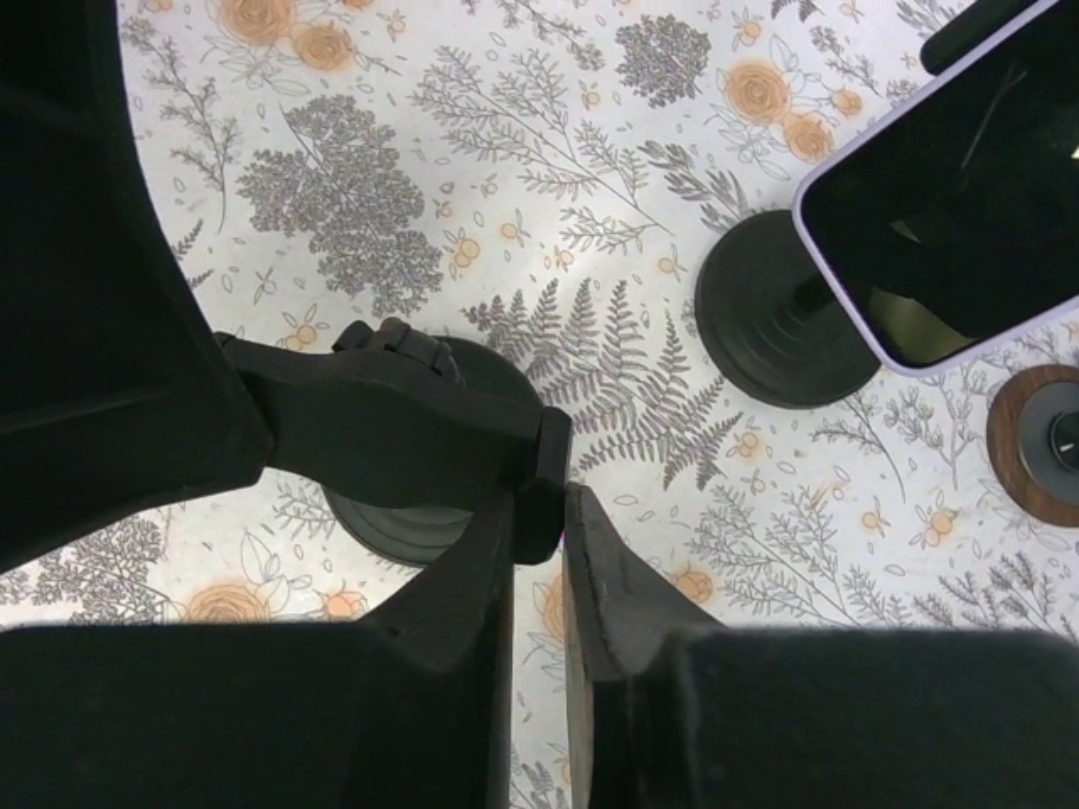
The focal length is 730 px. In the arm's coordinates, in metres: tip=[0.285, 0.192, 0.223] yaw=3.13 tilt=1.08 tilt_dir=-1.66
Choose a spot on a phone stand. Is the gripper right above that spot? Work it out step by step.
Phone stand: pixel (788, 349)
Spot straight below the gripper: (545, 502)
Error right in the image ~ 0.156 m
Error up in the image ~ 0.098 m
Image right, in the arm's axes = (cos(yaw), sin(yaw)) = (cos(3.13), sin(3.13)) = (-1.000, 0.012)
Image up, in the arm's axes = (-sin(yaw), cos(yaw)) = (-0.012, -1.000)
Move = error right * image right + error up * image up = 0.156 * (-1.000, 0.012) + 0.098 * (-0.012, -1.000) = (-0.157, -0.096) m
New position = tip + move = (0.285, 0.192) + (-0.157, -0.096) = (0.128, 0.096) m
Distance to move = sqrt((-0.157)**2 + (-0.096)**2) = 0.184 m
Lined up (within 0.02 m)? 0.184 >= 0.02, so no
